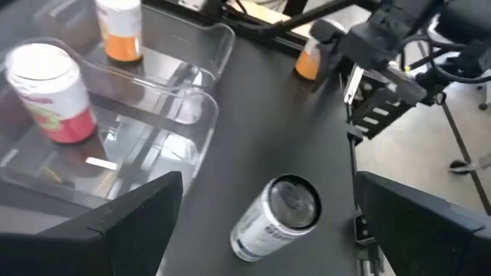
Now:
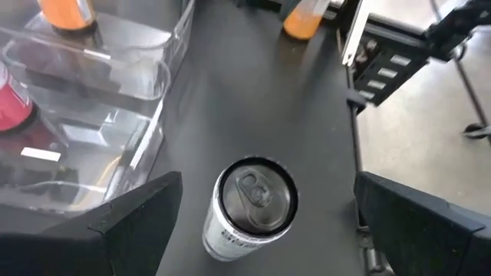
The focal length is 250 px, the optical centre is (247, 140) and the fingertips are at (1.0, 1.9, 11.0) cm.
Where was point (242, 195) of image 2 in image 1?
[284, 201]
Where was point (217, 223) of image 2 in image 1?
[263, 220]
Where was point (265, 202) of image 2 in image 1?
[298, 206]
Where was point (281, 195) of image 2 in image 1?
[308, 204]
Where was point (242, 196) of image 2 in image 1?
[284, 202]
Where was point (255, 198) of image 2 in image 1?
[293, 203]
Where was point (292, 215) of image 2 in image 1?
[317, 218]
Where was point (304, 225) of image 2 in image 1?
[312, 237]
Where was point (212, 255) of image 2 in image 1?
[240, 255]
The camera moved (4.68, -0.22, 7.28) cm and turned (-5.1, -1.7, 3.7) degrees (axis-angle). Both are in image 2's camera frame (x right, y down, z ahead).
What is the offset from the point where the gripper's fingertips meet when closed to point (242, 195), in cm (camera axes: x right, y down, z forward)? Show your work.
In image 1: (284, 201)
Lens distortion: small
With the camera's turn undone = (284, 201) rotated by (5.1, 1.7, -3.7) degrees = (294, 175)
Disparity in x = 294 - 242 = 52 px
Pixels from centre = 294 - 247 = 47 px
Depth = (focal length × move right - pixels from centre × move ahead) / disparity = (250 × 4.68 - 47 × 7.28) / 52 = (1170 - 342.16) / 52 = 827.84 / 52 = 15.9 cm
Right of the camera = (x - centre x) × depth / focal length = (242 - 247) × 15.9 / 250 = -0.3 cm
Down from the camera = (y - centre y) × depth / focal length = (195 - 140) × 15.9 / 250 = 3.5 cm
Offset = (right, down, depth) - fingertips = (-0.3, 3.5, 15.9) - (1.0, 1.9, 11.0) = (-1.3, 1.6, 4.9) cm
Would the fingertips close on that exact spot? no
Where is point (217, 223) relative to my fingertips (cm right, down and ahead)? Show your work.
In image 1: (263, 220)
Lens distortion: small
With the camera's turn undone = (263, 220) rotated by (5.1, 1.7, -3.7) degrees = (274, 195)
Disparity in x = 274 - 217 = 57 px
Pixels from centre = 274 - 247 = 27 px
Depth = (focal length × move right - pixels from centre × move ahead) / disparity = (250 × 4.68 - 27 × 7.28) / 57 = (1170 - 196.56) / 57 = 973.44 / 57 = 17.1 cm
Right of the camera = (x - centre x) × depth / focal length = (217 - 247) × 17.1 / 250 = -2.1 cm
Down from the camera = (y - centre y) × depth / focal length = (223 - 140) × 17.1 / 250 = 5.7 cm
Offset = (right, down, depth) - fingertips = (-2.1, 5.7, 17.1) - (1.0, 1.9, 11.0) = (-3.1, 3.8, 6.1) cm
Would the fingertips close on that exact spot? no
